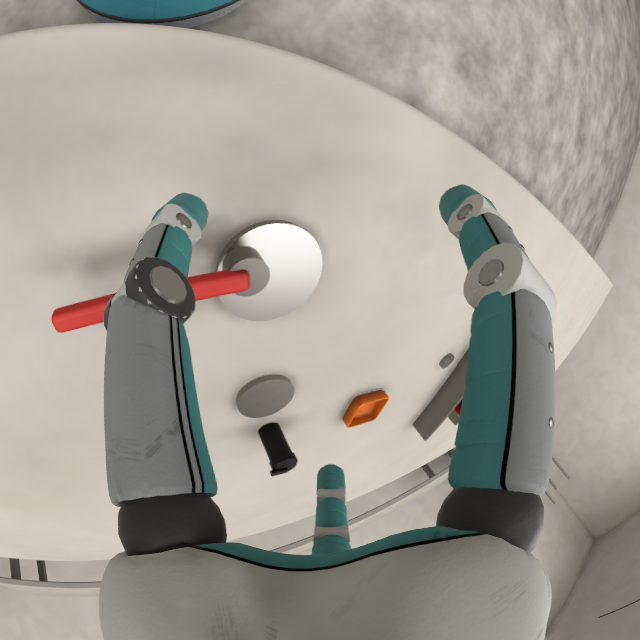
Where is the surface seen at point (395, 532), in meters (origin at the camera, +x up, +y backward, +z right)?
(-2.831, -3.242, 1.006)

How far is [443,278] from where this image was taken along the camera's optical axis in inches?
14.24

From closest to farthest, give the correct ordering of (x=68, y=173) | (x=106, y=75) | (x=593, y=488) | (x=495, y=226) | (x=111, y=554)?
1. (x=495, y=226)
2. (x=106, y=75)
3. (x=68, y=173)
4. (x=111, y=554)
5. (x=593, y=488)

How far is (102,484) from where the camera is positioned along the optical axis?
1.027 ft

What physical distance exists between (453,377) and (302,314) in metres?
0.432

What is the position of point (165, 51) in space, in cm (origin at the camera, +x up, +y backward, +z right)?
(15.5, -10.8, -8.9)

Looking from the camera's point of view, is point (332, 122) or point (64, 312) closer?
point (64, 312)

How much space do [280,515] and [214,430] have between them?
1.891ft

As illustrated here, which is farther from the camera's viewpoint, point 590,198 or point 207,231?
point 590,198

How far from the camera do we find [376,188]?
0.777 ft

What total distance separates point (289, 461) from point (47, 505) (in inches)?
17.42

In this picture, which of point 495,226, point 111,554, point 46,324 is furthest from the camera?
point 111,554

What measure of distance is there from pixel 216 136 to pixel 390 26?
47.81 inches

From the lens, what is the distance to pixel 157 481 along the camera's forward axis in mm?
35

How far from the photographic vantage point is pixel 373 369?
41.8 cm

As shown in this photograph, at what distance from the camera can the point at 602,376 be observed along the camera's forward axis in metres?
3.725

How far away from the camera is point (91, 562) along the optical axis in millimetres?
1779

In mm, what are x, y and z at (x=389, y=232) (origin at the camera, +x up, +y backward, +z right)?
(83, -274, 66)

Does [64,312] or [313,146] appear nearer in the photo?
[64,312]

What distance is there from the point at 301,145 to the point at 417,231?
0.156 metres

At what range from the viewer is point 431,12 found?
72.6cm

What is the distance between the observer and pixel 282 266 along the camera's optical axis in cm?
23.6

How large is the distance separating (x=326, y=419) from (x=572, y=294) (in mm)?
1011
